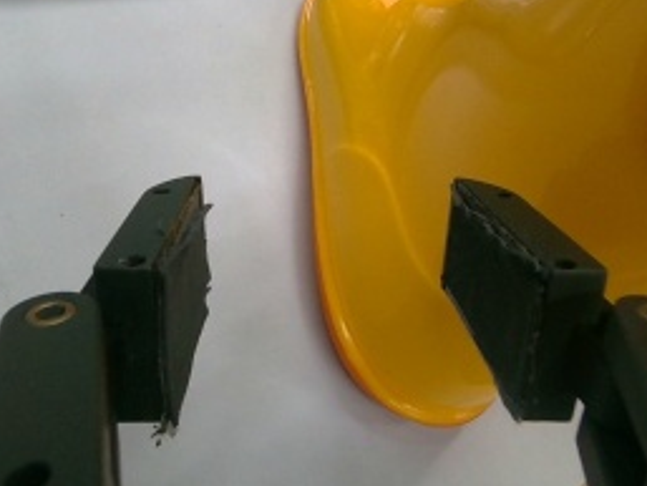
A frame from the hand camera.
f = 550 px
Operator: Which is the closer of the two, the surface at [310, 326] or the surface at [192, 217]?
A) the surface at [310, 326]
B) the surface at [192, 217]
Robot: B
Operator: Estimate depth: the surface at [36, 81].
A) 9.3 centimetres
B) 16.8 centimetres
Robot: B
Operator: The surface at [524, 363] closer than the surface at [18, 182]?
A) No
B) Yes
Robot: B
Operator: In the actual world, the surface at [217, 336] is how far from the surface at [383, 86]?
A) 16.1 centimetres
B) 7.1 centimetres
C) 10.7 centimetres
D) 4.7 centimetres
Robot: C
